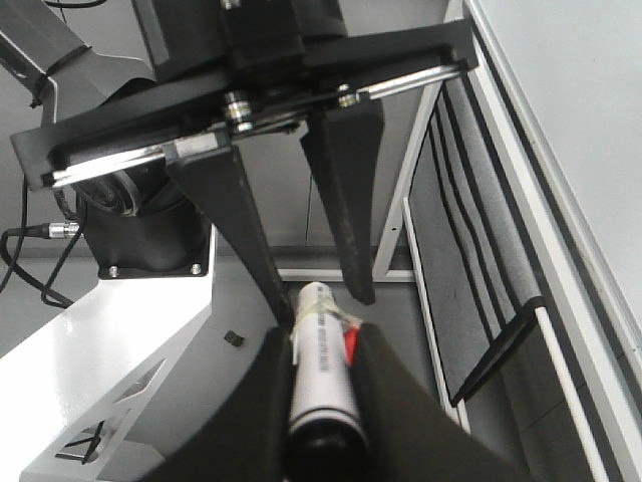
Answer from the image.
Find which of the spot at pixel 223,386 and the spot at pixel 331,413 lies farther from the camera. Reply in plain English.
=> The spot at pixel 223,386 is deeper.
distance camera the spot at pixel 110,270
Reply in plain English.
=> Looks like 436 millimeters.
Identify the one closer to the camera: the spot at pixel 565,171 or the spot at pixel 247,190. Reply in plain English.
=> It looks like the spot at pixel 247,190 is nearer.
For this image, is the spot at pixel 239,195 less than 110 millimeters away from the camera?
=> No
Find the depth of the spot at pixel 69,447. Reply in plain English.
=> 442 millimeters.
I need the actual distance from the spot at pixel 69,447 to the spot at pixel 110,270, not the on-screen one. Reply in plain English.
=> Close to 163 millimeters.
